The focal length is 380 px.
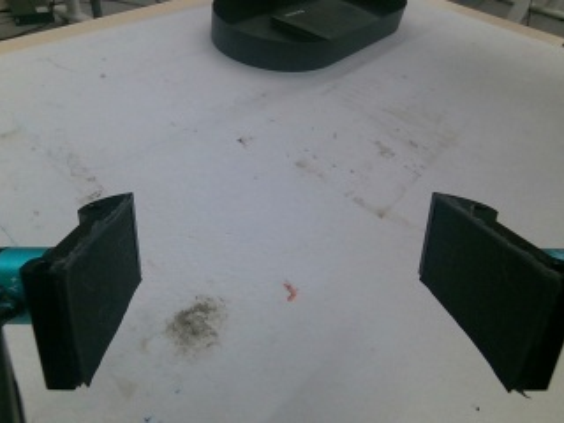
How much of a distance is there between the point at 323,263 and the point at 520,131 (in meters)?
0.270

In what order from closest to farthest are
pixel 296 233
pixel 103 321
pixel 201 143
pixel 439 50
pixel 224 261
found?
pixel 103 321, pixel 224 261, pixel 296 233, pixel 201 143, pixel 439 50

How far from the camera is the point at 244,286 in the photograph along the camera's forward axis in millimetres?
212

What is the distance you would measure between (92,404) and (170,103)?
0.810ft

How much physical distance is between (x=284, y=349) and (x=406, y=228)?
0.406 ft

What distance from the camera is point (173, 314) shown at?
194mm

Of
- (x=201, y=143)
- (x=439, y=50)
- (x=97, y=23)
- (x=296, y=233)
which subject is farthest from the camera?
(x=439, y=50)

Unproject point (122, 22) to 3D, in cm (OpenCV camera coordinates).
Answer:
(-18.7, -22.2, 43.0)

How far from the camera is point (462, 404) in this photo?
18.8 cm

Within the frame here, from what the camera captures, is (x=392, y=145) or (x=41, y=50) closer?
(x=392, y=145)

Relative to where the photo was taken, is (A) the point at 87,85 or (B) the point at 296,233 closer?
(B) the point at 296,233

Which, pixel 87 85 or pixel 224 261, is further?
pixel 87 85

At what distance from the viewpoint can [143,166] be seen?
0.872 feet

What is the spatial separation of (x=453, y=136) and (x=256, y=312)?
25.7 centimetres

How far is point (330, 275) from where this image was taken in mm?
227

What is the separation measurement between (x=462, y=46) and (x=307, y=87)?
0.871 ft

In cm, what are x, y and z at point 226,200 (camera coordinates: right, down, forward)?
(-3.8, -0.8, 25.6)

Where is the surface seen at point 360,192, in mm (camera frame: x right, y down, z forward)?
(56, -13, 282)

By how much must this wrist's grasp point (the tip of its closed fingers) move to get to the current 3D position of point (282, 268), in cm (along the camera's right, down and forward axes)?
(0.1, 2.6, 11.1)

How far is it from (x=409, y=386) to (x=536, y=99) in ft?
1.255

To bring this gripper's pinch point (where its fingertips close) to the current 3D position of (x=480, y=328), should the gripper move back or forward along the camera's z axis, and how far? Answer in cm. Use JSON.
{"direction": "back", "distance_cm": 2.7}

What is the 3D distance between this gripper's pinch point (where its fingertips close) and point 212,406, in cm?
10.0

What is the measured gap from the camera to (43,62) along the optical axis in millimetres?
346

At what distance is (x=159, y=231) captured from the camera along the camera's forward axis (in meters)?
0.229

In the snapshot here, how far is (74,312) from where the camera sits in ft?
0.220

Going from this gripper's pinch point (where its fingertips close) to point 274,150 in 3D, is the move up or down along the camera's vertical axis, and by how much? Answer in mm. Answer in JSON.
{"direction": "up", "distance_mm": 55}

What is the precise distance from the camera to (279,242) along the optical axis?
23.8 centimetres
